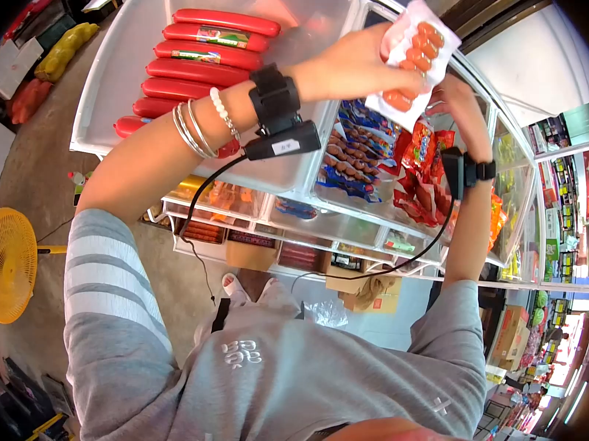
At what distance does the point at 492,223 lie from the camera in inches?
15.37

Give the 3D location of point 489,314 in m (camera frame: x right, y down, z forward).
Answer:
(1.504, 0.699, 1.131)

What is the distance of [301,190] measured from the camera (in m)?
0.25

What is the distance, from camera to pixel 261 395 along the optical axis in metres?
0.16

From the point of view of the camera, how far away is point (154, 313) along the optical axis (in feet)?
0.58

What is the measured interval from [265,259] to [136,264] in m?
0.77

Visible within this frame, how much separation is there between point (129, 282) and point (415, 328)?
0.41 m

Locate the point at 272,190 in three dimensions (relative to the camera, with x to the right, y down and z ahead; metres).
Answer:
(-0.024, -0.033, 0.244)

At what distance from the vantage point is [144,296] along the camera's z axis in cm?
17.0

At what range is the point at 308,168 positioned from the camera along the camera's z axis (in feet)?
0.80

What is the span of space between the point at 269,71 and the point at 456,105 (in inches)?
9.59

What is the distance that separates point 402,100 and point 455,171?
0.13 meters

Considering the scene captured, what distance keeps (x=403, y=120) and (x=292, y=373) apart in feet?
0.98

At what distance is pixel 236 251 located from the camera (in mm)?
876

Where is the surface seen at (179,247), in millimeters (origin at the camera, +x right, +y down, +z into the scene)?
(-495, 113, 884)

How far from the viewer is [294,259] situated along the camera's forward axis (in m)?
0.96

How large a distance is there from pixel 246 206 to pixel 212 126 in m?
0.60

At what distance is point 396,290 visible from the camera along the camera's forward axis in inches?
49.27
